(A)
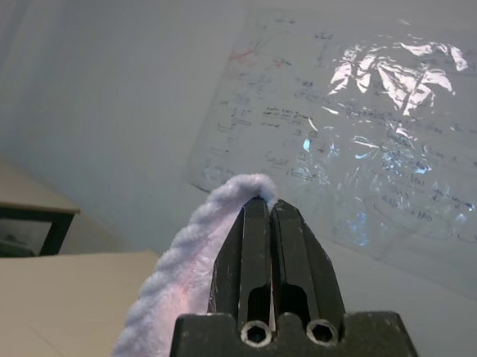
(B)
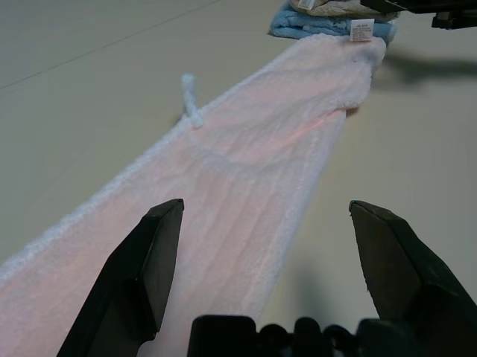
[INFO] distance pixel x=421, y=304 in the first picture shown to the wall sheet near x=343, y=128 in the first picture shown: 0.62 metres
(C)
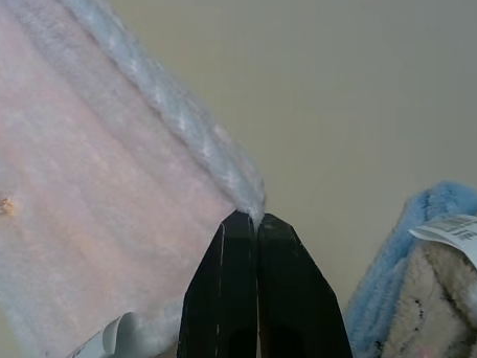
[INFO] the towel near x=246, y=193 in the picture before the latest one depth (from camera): 0.19 metres
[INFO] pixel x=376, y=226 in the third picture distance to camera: 0.21 metres
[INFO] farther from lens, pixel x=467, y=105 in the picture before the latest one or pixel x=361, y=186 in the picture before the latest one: Pixel x=467, y=105 in the picture before the latest one
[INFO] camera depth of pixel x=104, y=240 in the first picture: 1.55 metres
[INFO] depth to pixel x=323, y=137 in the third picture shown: 0.22 metres
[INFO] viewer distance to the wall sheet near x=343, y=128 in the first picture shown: 1.17 metres
